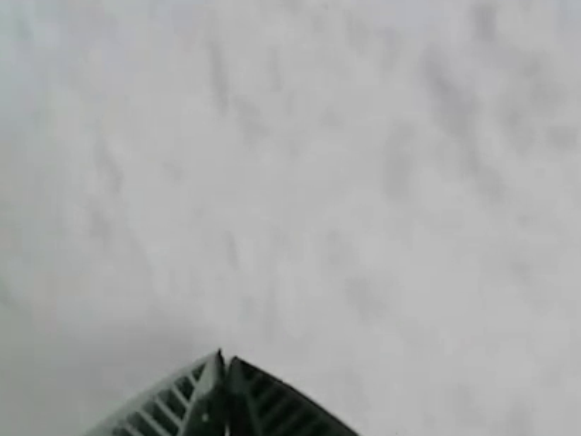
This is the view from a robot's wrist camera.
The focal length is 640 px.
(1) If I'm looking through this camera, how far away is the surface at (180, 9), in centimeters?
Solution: 16.0 cm
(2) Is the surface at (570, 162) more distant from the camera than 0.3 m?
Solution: No
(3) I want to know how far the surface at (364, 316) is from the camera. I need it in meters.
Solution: 0.139 m
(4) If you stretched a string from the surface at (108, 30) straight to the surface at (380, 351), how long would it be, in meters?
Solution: 0.103 m
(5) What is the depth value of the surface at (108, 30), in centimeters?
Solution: 16.1 cm
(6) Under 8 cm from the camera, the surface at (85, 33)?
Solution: No
